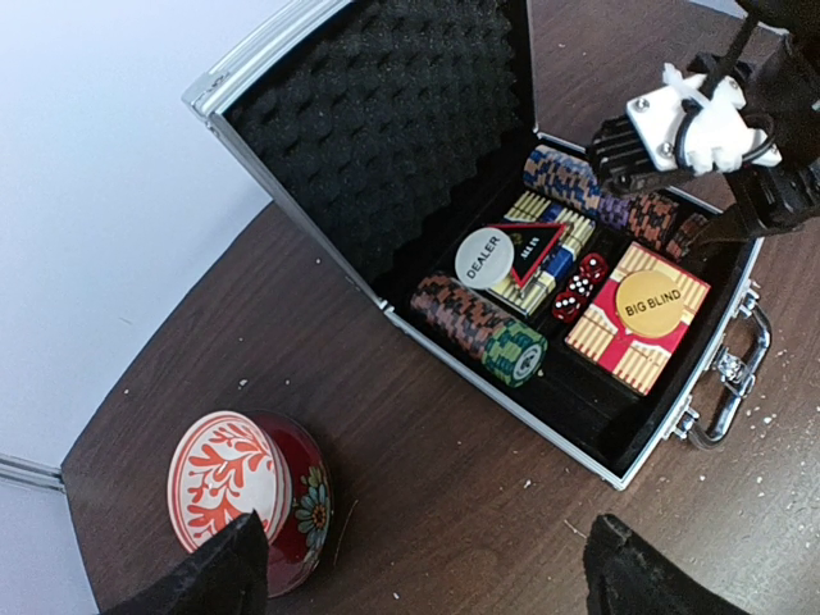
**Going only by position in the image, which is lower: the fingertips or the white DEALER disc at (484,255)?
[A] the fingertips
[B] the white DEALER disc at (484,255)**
A

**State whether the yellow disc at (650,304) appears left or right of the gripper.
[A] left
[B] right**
B

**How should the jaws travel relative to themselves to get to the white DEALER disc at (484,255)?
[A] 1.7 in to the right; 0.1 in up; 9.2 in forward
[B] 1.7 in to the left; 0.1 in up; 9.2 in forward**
A

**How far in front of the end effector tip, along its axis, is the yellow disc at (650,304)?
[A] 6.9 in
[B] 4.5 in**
A

